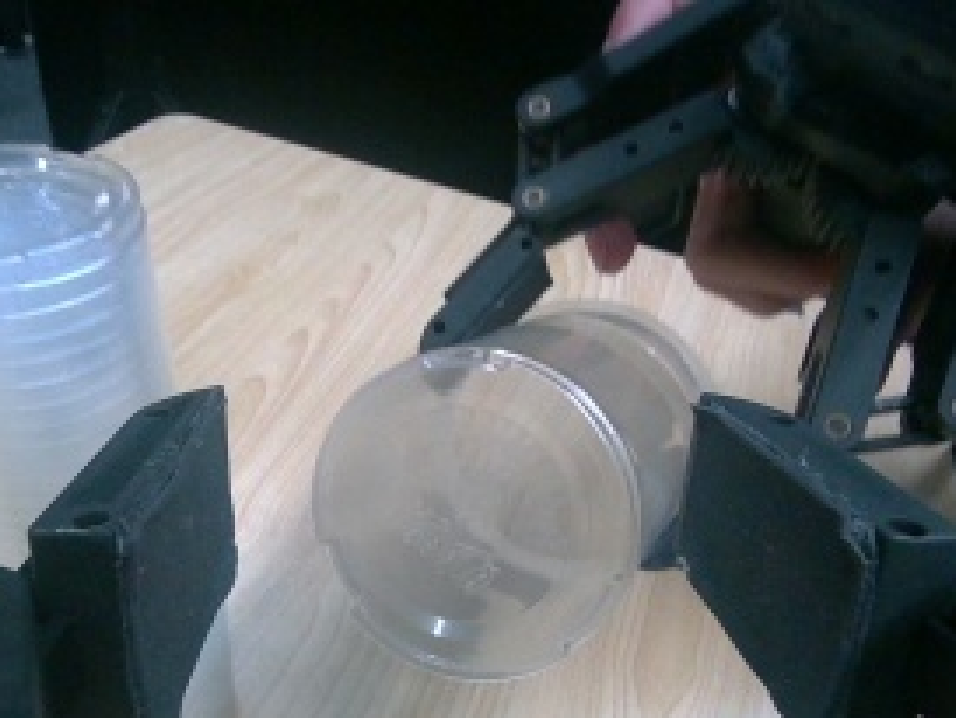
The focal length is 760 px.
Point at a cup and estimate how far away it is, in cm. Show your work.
Position in the image: (506, 457)
Edge pixels: (460, 347), (594, 628)
Size in pixels = √((594 − 460)² + (628 − 347)²) = 311 px
Real size ≈ 4.5 cm
Distance = focal length × real size / size in pixels = 760 × 4.5 / 311 = 11.0 cm
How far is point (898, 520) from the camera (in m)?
0.070
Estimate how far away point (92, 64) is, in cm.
137.8
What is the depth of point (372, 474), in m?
0.117
